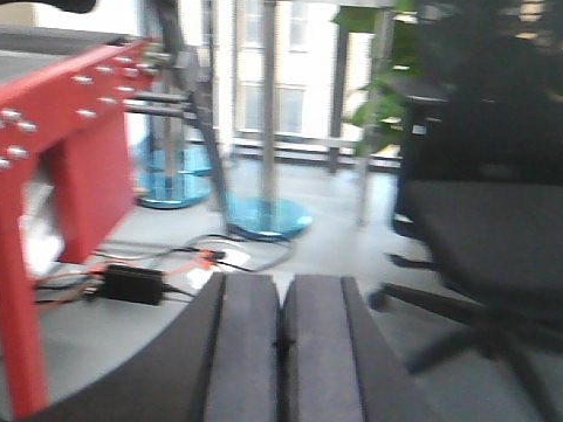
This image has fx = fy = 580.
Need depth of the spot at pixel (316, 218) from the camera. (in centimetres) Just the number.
225
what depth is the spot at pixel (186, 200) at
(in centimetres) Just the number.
228
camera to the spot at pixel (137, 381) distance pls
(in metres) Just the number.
0.08
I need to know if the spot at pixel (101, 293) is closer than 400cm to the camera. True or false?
true
